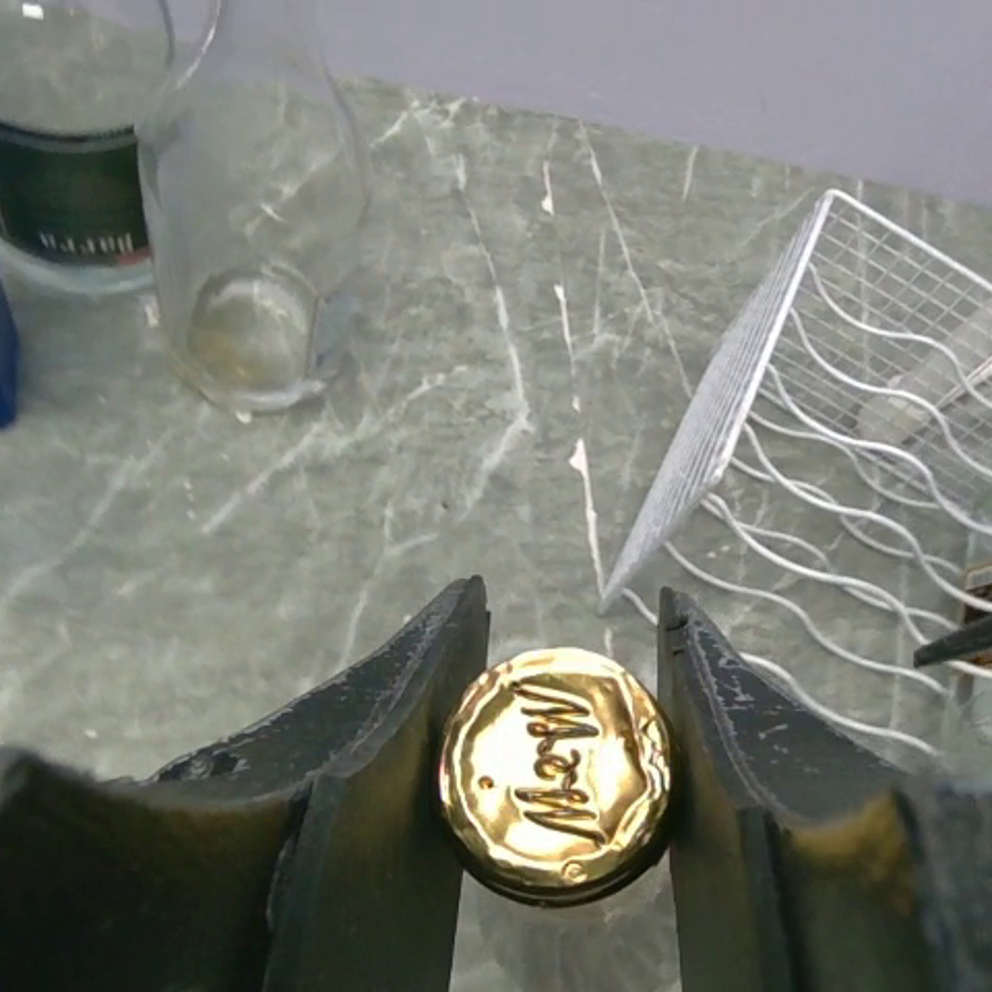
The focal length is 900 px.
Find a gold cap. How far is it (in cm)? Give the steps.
Location: (559, 738)
Edge pixels: (554, 649), (554, 904)
Apparent span = 904 − 649 = 255 px
Physical span ≈ 3.0 cm
Distance = focal length × physical span / apparent span = 900 × 3.0 / 255 = 10.6 cm
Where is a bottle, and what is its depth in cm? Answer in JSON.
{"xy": [253, 149], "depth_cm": 34.1}
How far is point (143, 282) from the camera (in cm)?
44.8
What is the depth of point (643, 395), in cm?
54.2
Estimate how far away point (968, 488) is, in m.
0.594
